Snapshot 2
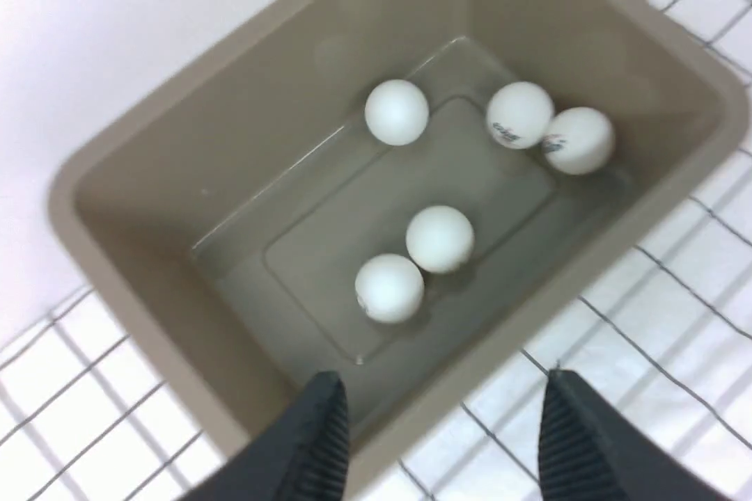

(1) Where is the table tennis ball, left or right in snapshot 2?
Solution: Right.
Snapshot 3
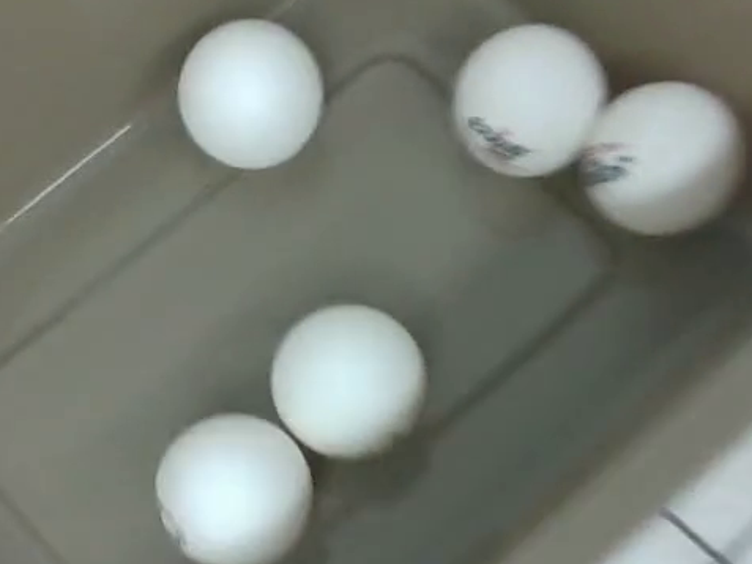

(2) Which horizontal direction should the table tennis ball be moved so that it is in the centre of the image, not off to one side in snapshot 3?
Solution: Left.
